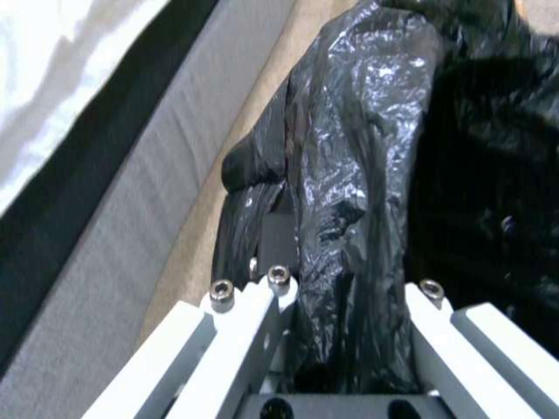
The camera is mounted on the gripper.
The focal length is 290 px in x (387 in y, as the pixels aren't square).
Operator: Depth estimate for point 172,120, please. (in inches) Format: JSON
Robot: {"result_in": 18.3}
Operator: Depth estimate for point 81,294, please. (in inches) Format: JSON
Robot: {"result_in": 13.7}
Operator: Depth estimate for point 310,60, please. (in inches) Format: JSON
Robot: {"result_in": 5.4}
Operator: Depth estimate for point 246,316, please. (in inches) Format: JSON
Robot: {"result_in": 3.6}
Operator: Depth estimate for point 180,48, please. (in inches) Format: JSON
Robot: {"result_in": 18.7}
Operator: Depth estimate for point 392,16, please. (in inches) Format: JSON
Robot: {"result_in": 4.9}
